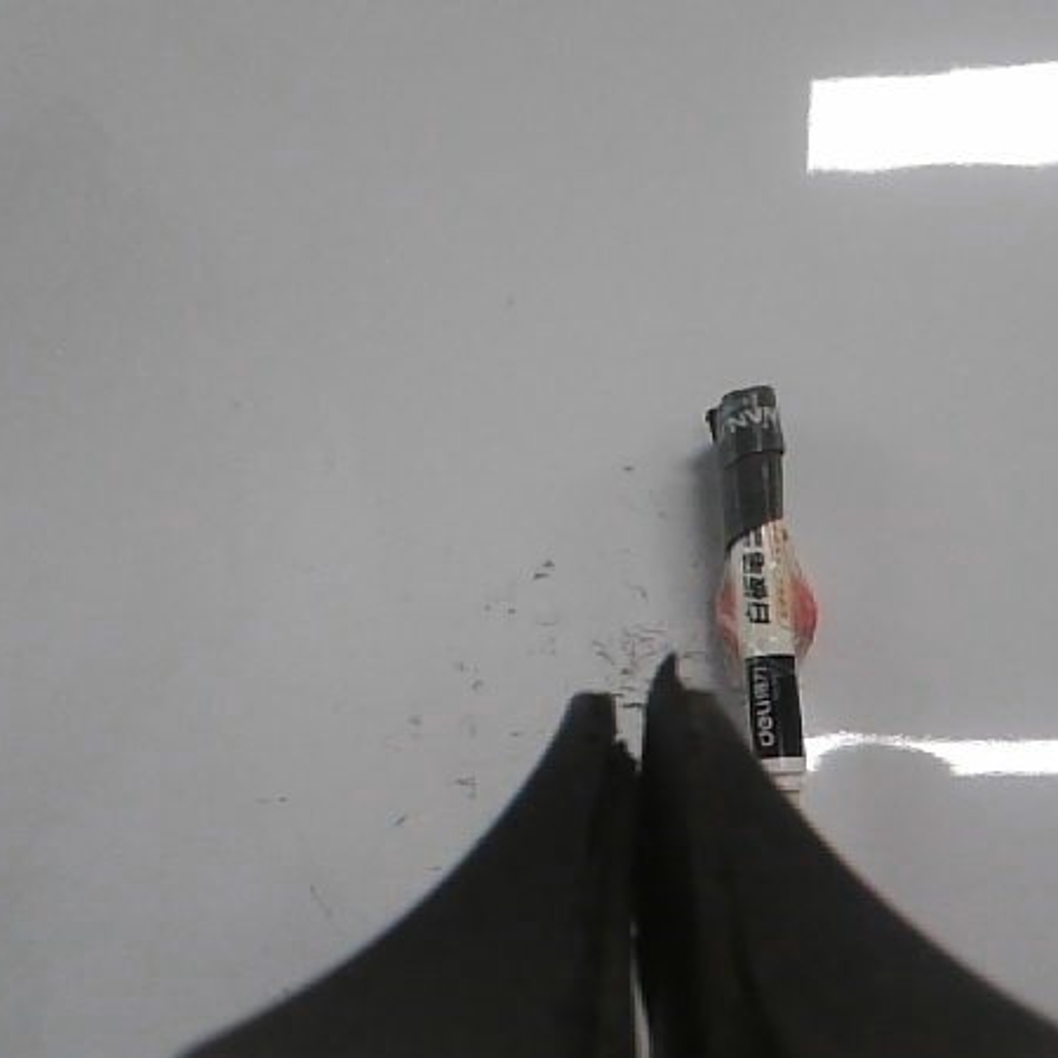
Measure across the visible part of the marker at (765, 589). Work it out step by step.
Real span: about 2.7 cm
Endpoints: (719, 592), (811, 588)
Apparent span = sqrt((811 - 719)^2 + (592 - 588)^2) = 92 px
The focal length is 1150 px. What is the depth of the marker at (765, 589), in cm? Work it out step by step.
Distance = focal length * real span / apparent span = 1150 * 2.7 / 92 = 33.8 cm
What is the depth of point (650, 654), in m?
0.345
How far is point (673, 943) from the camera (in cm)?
9.4
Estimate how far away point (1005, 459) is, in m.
0.355
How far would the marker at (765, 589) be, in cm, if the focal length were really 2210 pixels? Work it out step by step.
Distance = focal length * real span / apparent span = 2210 * 2.7 / 92 = 64.9 cm
